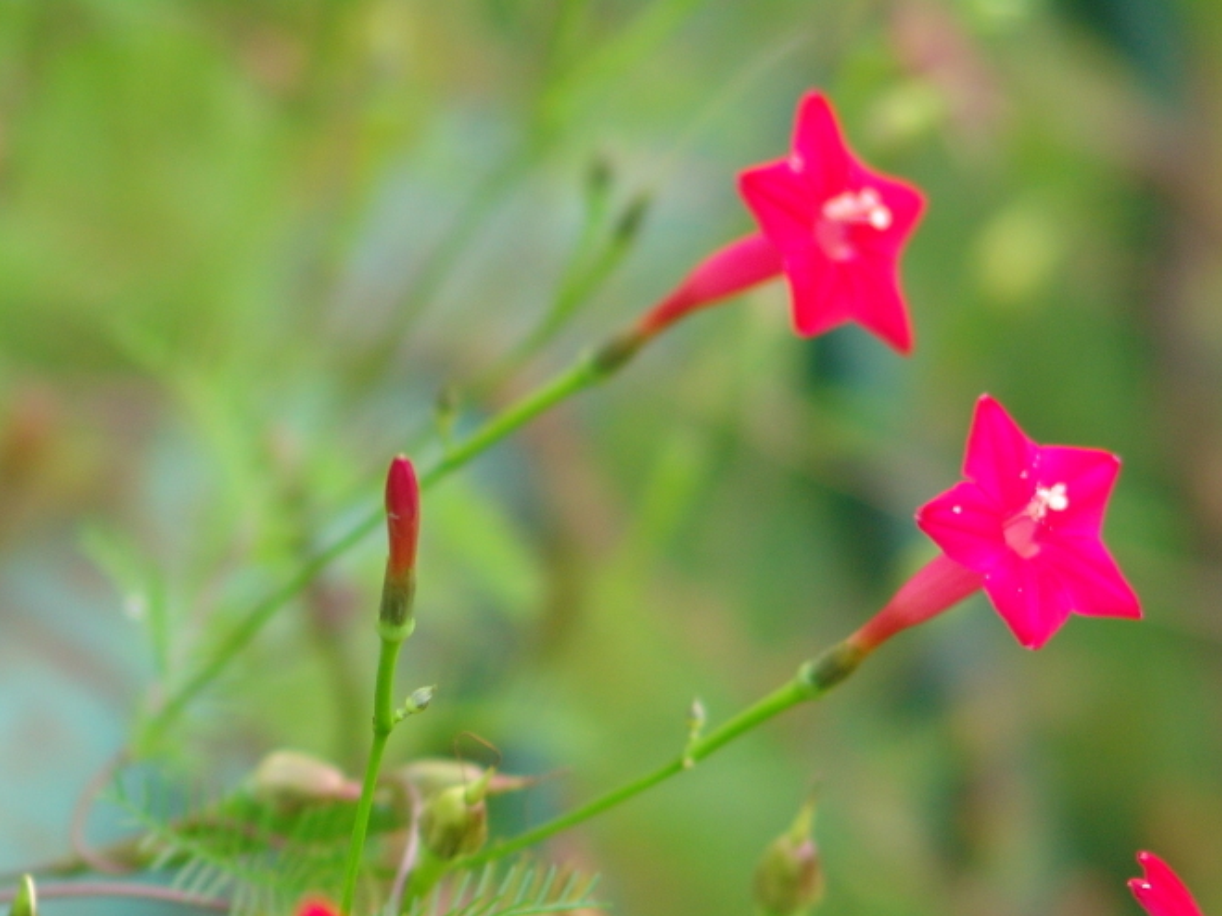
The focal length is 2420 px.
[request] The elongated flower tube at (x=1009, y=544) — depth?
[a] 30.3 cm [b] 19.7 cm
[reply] [b]
